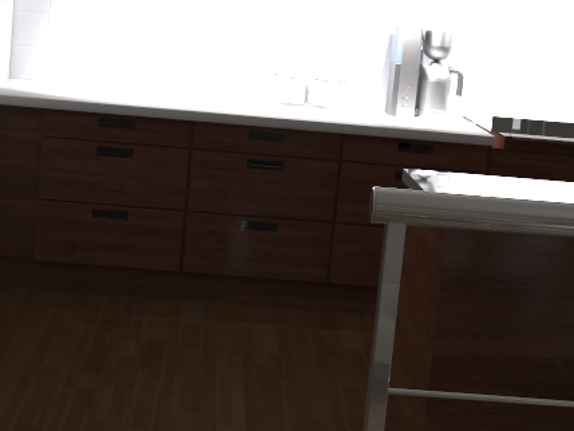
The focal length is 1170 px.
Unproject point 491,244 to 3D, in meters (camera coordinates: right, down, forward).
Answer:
(0.55, 0.07, 3.19)

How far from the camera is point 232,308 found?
4.88 meters

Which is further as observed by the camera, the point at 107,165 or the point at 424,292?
the point at 107,165

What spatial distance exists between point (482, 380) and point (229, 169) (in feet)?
6.05

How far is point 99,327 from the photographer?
446 cm

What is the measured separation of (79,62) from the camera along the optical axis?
531cm

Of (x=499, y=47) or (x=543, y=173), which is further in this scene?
(x=499, y=47)

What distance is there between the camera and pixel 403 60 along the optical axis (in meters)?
5.17

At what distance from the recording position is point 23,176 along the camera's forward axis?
15.7ft

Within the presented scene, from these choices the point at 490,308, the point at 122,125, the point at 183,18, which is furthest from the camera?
the point at 183,18

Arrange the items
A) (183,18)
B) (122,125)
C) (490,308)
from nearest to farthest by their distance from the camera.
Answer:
(490,308) < (122,125) < (183,18)

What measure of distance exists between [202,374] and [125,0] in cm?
198

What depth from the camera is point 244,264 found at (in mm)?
4903

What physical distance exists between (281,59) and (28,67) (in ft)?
3.80

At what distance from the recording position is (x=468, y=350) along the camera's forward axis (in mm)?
3251

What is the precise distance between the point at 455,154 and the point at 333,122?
53 centimetres

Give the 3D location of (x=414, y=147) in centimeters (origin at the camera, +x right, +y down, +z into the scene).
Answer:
(53, -28, 486)

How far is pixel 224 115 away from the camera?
4.74 m

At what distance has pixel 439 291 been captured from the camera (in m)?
3.21

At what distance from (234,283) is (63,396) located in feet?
4.39

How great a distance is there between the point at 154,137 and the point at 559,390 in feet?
6.96

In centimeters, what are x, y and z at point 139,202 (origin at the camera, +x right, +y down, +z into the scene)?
(-61, -6, 482)

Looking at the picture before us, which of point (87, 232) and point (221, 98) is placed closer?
point (87, 232)
